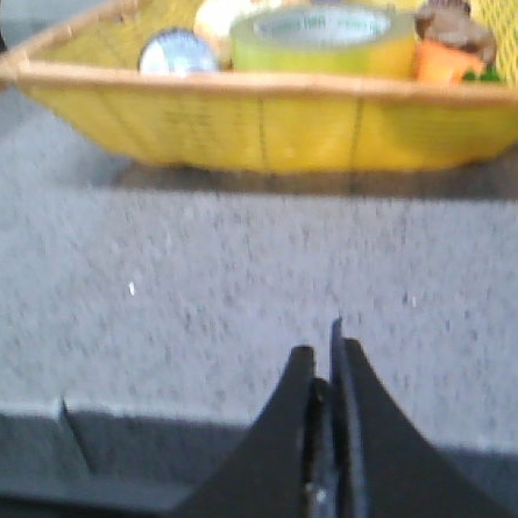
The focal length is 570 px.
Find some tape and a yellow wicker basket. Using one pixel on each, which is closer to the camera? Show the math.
Tape: pixel (313, 34), depth ≈ 39.1 cm
Yellow wicker basket: pixel (264, 122), depth ≈ 27.5 cm
Compare the depths: 27.5 < 39.1
Closer to the camera: yellow wicker basket
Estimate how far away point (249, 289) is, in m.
0.24
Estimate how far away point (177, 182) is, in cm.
31.3
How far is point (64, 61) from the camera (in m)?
0.32
